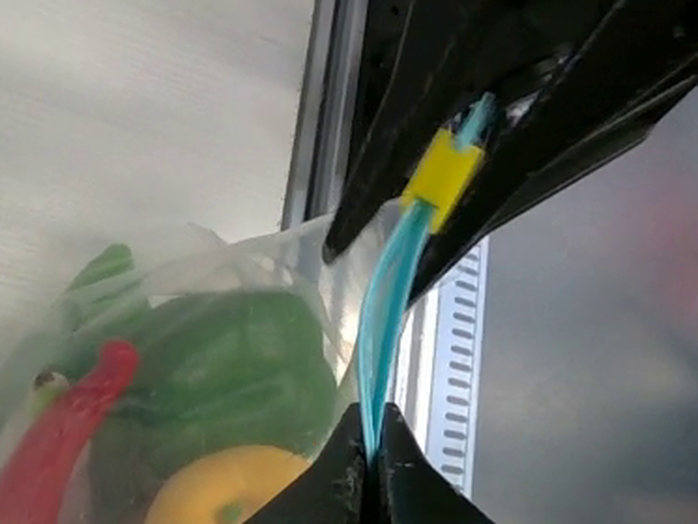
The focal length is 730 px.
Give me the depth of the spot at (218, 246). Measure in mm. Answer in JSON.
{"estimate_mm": 398}

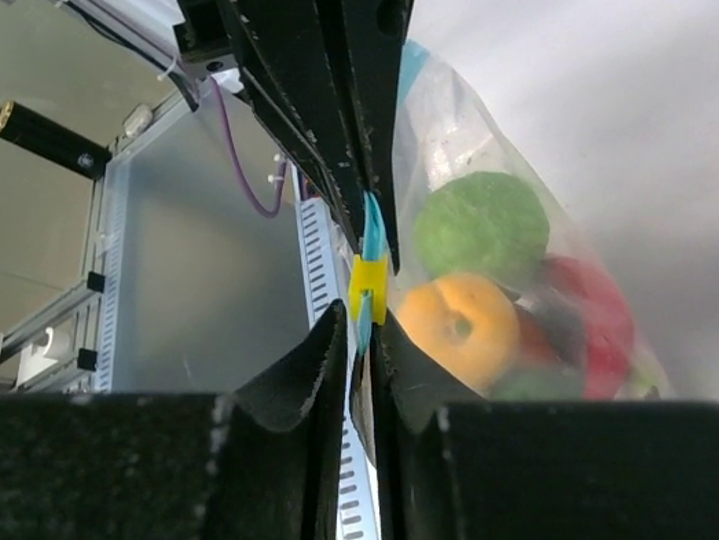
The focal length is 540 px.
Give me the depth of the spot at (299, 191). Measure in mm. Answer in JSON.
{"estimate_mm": 599}

